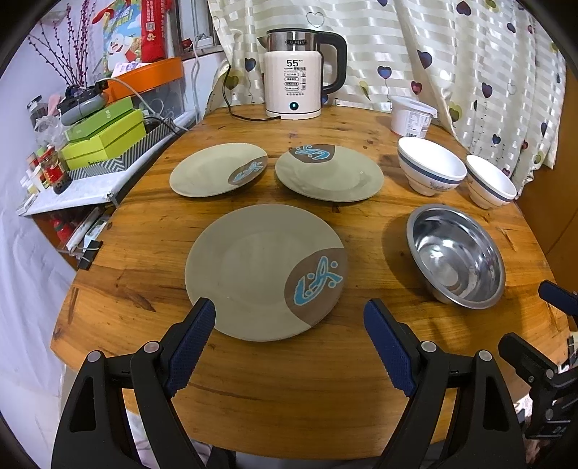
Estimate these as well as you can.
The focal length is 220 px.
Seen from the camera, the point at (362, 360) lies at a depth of 15 cm.
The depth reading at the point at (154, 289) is 19 cm.
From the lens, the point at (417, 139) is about 28 cm away.
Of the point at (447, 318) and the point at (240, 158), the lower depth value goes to the point at (447, 318).
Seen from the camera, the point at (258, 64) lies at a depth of 49 cm.
